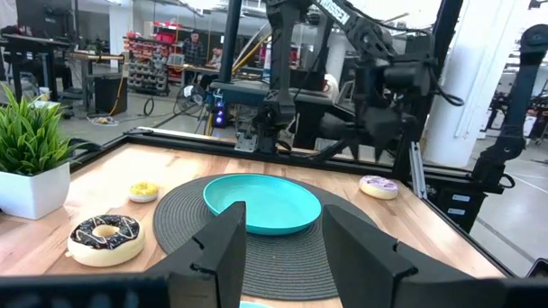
Gripper-to-chocolate donut @ (x=104, y=235) alignment offset, please. Answer: left 191 millimeters, then down 133 millimeters
lateral delta fingertips to the teal plate @ (x=261, y=202) Answer: left 12 millimeters
Range to the chocolate donut @ (x=104, y=235)? Answer: 332 millimeters
How far does the hand have to reach forward to get level with the teal plate @ (x=261, y=202)? Answer: 399 millimeters
